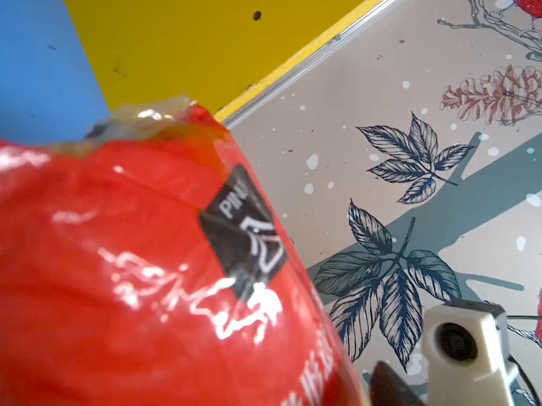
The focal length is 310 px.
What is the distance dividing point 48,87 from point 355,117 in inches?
25.08

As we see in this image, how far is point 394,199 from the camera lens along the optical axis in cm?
66.4

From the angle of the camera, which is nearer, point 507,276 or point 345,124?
point 507,276

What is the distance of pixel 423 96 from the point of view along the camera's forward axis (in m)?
0.67

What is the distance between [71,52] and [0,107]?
9.8 centimetres

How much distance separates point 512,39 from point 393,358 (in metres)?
0.64

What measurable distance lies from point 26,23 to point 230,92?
138mm

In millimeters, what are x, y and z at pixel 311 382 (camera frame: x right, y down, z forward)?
(9, 37, 69)

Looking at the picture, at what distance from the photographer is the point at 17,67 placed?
16.5 cm

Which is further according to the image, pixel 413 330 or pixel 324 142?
pixel 324 142

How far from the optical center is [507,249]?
0.59 meters

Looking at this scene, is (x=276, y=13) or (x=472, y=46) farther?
(x=472, y=46)

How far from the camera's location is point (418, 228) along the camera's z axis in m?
0.64

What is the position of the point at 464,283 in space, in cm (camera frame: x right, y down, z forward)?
(36.6, 14.3, 60.6)

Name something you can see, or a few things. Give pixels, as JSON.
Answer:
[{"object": "red pack", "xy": [127, 287]}]

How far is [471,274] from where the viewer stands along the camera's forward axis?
1.981 ft

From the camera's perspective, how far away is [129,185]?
4.9 cm

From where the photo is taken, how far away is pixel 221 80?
201 mm
